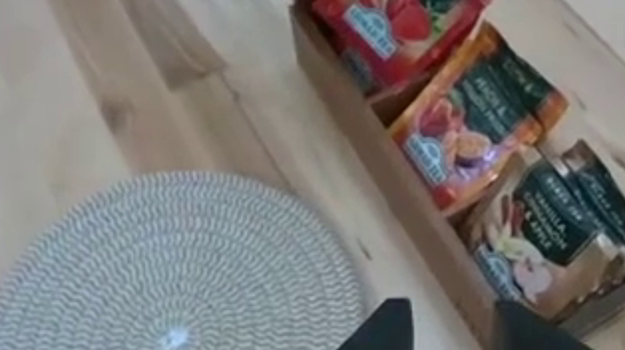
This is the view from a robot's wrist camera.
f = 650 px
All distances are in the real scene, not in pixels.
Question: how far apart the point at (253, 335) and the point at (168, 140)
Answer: 13.8 cm

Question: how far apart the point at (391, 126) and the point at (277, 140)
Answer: 7.6 cm

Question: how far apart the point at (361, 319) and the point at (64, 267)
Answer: 16.4 cm

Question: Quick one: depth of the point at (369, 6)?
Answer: 35.1 cm

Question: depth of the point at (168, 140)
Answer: 40.6 cm

